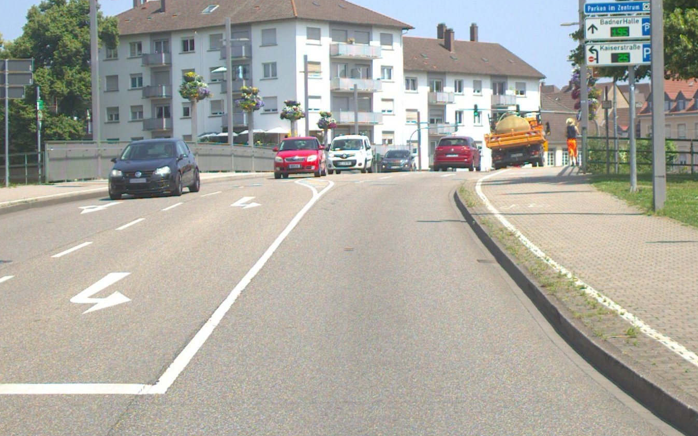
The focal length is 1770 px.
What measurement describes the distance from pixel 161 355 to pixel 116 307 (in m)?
3.90

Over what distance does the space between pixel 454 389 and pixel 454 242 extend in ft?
49.2

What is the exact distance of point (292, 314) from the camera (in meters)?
17.5

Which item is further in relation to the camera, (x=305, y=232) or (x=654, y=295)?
(x=305, y=232)

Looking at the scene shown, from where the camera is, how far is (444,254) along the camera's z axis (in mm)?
25348

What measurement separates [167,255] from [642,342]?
11.7 metres

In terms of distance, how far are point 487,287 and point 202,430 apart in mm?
10484

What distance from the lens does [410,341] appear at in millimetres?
15509

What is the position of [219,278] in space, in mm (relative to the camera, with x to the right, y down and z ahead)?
(-1550, 723, 21280)

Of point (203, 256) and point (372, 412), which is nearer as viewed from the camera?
point (372, 412)

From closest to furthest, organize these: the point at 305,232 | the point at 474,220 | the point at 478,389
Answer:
the point at 478,389, the point at 305,232, the point at 474,220

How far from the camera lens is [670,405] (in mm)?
11451

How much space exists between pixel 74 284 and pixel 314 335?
5.71 m

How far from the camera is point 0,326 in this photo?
16.7 metres

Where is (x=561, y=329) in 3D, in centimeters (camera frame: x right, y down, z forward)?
(202, 105, 1680)

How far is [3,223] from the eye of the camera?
34104 mm

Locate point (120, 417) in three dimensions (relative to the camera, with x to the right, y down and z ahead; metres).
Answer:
(-1.42, 1.23, 11.01)

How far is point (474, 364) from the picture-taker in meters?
13.9

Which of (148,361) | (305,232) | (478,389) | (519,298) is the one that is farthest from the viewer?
(305,232)

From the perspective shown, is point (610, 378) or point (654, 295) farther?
point (654, 295)

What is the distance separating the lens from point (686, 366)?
12708 millimetres

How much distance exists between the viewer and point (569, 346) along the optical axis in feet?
50.1

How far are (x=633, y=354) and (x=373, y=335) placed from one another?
118 inches
